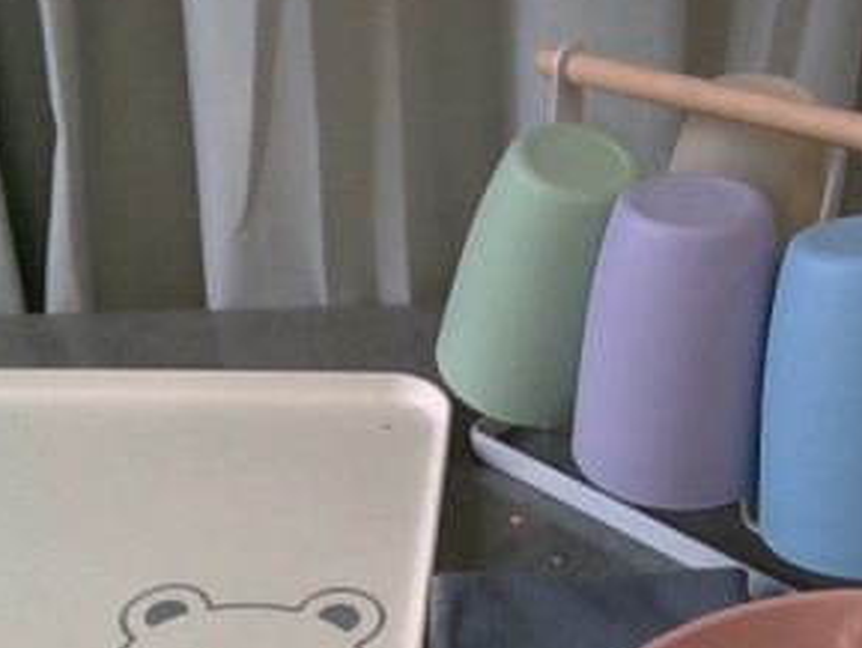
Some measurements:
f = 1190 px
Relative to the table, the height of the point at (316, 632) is 0.0 cm.
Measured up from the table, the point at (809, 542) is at 6.0 cm.
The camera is 30.4 cm above the table.
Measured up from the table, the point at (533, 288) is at 11.0 cm.
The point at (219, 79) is 13.7 cm above the table.
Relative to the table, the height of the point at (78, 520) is 0.0 cm.
